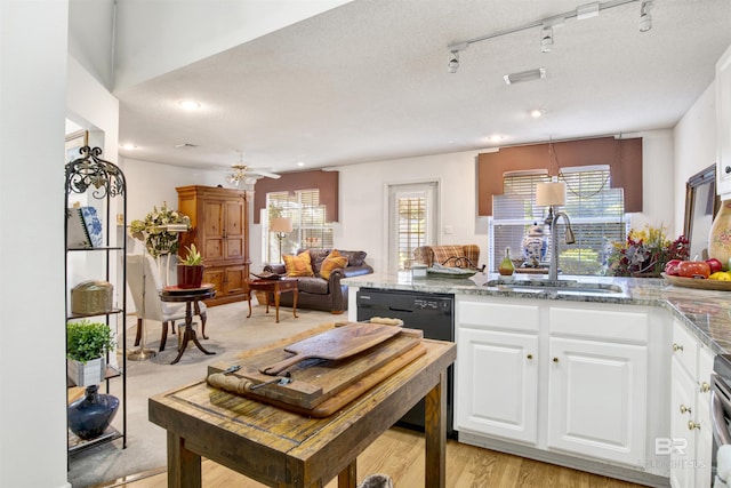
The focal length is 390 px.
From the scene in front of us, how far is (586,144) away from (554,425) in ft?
13.3

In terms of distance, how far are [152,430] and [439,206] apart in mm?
4699

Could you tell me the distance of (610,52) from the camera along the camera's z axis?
261 cm

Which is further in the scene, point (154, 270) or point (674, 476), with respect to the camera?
point (154, 270)

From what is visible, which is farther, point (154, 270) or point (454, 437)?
point (154, 270)

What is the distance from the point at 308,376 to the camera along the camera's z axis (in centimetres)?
88

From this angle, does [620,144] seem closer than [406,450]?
No

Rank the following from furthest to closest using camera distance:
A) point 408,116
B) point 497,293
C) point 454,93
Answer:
point 408,116 > point 454,93 > point 497,293

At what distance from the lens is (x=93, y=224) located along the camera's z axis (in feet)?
6.77

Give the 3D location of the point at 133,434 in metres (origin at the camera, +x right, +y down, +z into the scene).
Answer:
(-1.42, 1.17, 2.40)

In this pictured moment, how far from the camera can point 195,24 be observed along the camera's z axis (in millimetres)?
2736

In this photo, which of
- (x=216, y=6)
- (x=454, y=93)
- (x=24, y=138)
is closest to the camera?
(x=24, y=138)

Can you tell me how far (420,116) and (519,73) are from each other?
4.06 feet

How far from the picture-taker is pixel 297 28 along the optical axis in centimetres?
232

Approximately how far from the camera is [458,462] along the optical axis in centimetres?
210

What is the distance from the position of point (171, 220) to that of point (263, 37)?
13.3 feet

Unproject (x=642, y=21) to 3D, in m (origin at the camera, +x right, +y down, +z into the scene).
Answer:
(1.39, -1.12, 1.97)

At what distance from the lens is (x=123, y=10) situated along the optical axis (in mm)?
3189

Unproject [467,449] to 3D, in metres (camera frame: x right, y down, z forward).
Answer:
(0.58, 1.17, 2.23)

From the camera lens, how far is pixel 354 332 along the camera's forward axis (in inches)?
47.9

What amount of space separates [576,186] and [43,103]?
17.4 feet

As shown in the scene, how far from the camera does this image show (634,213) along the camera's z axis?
4738 millimetres

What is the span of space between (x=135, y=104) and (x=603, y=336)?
4077mm
